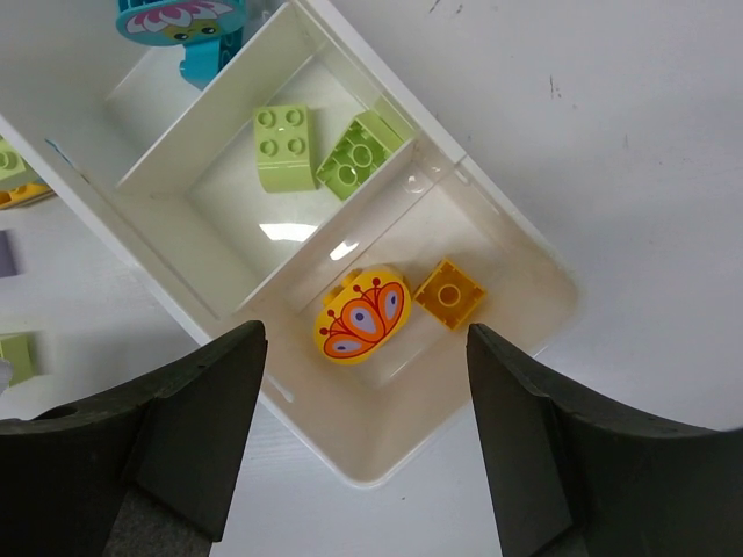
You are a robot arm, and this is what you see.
Question: Seen in this image, does the orange brick at (451, 293) lie left or right of the gripper?
Answer: Right

Question: Is the gripper misaligned with the angled lime brick at (360, 153) by more than 4 centimeters?
Answer: No

Question: left or right: which way does the orange brick at (451, 293) go to reach the divided tray at (221, 221)?
Answer: Left

